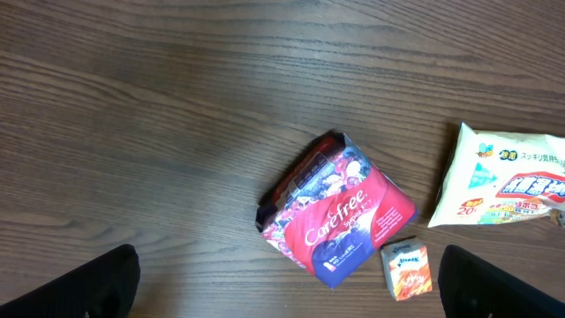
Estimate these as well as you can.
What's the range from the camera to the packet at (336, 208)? It's roughly 27 centimeters from the lens.
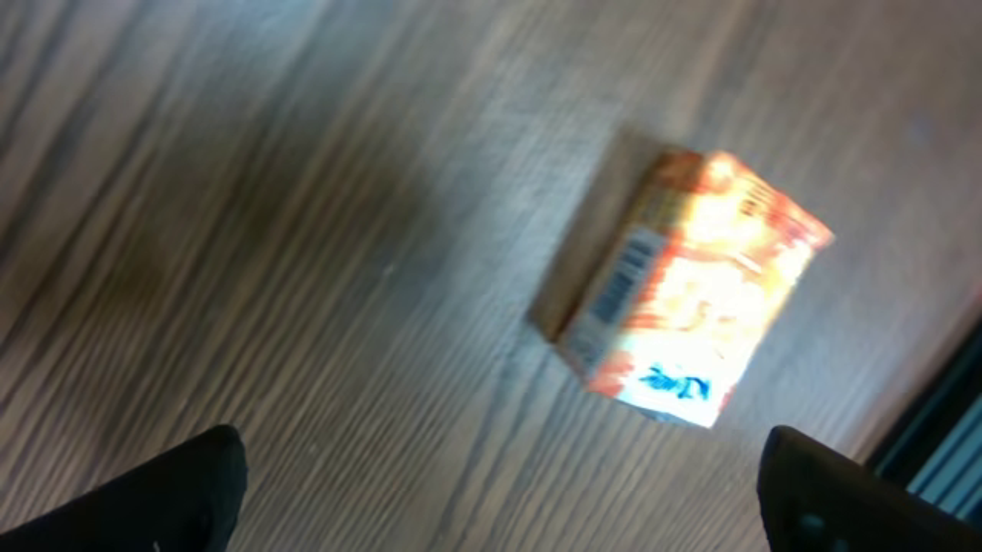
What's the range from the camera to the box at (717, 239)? It's roughly 13 centimeters from the lens.
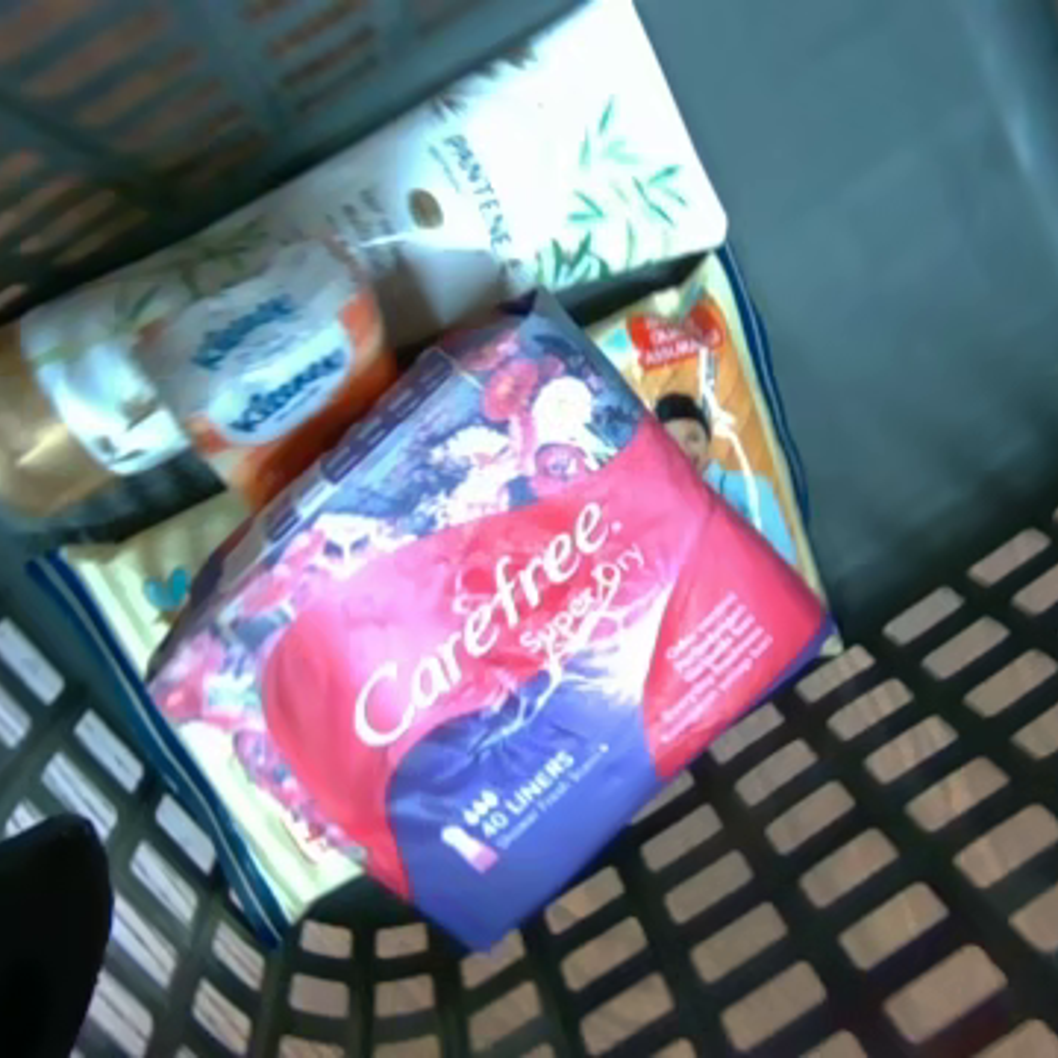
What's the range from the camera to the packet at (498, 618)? It's roughly 22 centimeters from the lens.
